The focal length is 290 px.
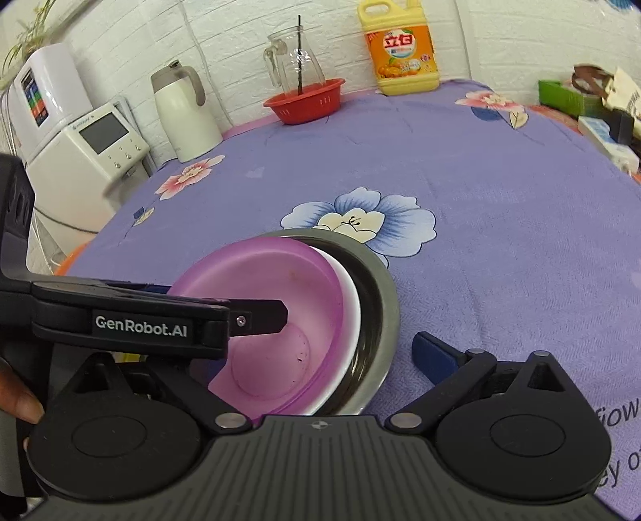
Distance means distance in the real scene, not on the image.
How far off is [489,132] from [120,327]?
40.1 centimetres

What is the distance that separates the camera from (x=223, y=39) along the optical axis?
568 millimetres

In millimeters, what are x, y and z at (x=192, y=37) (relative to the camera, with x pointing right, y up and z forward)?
(-330, 573, 557)

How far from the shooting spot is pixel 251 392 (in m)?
0.134

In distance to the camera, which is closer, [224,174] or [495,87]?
[224,174]

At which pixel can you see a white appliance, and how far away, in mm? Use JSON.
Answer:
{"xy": [80, 160], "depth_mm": 543}

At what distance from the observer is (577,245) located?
0.154 m

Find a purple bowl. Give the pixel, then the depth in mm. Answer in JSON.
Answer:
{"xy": [273, 281], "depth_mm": 149}

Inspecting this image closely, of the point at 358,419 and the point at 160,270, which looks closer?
the point at 358,419

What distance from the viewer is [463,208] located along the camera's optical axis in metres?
0.219

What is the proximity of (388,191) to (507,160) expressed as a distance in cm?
13.7

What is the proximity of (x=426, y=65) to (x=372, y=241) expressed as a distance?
0.516 m

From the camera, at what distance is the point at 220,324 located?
89mm

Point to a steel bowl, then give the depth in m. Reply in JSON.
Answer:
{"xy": [381, 289], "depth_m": 0.117}

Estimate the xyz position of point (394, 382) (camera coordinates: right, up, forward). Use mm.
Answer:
(36, -60, 137)

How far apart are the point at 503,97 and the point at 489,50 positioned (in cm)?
28.9

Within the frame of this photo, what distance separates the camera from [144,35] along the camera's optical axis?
530 millimetres

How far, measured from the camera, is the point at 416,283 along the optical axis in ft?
0.593

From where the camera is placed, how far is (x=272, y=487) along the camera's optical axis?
0.127 ft

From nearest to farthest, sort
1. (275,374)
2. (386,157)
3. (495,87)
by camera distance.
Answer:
(275,374)
(386,157)
(495,87)
